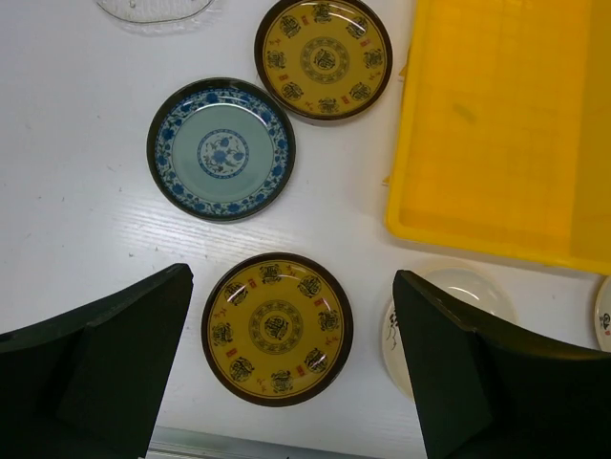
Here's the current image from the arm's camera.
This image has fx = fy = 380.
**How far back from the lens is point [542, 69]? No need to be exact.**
The depth is 442 millimeters.

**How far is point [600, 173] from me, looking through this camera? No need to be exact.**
401 millimeters or so.

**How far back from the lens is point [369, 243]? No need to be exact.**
Point [369, 243] sits about 407 millimeters away.

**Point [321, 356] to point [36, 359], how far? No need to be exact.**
About 343 millimeters apart.

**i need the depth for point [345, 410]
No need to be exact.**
Somewhere near 387 millimeters.

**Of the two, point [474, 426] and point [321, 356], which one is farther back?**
Point [321, 356].

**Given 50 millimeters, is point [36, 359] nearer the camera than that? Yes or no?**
No.

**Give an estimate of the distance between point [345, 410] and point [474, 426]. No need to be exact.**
Roughly 341 millimeters.

